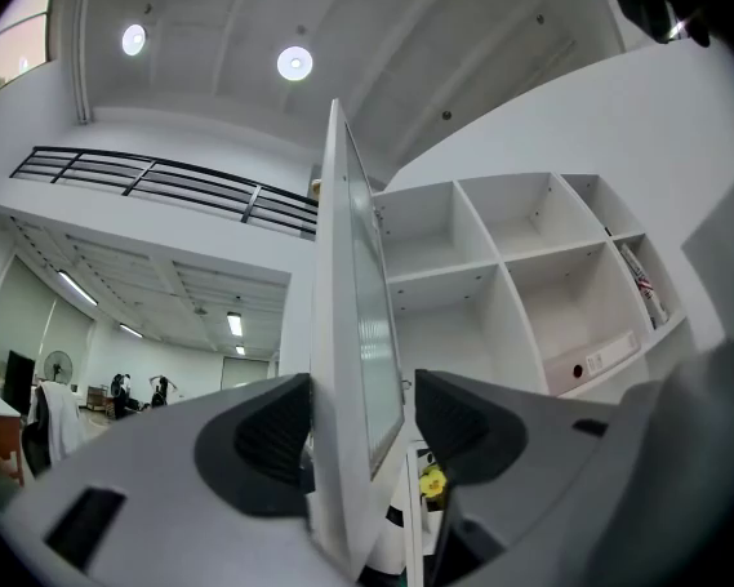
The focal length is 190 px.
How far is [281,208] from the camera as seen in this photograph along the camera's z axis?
7.366ft

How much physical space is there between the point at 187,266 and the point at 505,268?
2.795 m

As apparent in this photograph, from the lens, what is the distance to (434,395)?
0.248 ft

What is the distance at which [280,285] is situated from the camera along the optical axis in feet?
7.655

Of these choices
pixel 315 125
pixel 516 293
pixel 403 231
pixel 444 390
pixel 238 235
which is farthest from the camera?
pixel 315 125

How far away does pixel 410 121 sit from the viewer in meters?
3.033

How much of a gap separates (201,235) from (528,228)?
7.498 feet

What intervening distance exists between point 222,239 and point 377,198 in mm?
1640

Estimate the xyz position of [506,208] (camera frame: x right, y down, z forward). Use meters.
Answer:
(0.538, -0.319, 0.619)

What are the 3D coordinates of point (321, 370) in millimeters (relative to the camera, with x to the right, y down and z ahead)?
(-22, 39, 94)

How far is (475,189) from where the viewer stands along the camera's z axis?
1.810 ft

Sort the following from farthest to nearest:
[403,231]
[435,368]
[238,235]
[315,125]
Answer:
1. [315,125]
2. [238,235]
3. [403,231]
4. [435,368]

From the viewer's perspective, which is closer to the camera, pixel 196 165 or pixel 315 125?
pixel 196 165

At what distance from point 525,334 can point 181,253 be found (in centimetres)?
224.8

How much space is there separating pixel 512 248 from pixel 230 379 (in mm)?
6298

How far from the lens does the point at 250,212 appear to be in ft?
6.376

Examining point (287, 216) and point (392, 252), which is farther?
point (287, 216)

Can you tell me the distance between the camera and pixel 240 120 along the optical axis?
6.956 feet

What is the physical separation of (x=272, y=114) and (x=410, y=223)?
12.501ft

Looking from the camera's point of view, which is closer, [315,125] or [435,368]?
[435,368]

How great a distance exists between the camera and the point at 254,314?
2.956 meters

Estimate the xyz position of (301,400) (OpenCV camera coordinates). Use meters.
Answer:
(-0.029, 0.048, 0.080)

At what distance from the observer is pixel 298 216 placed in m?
2.304
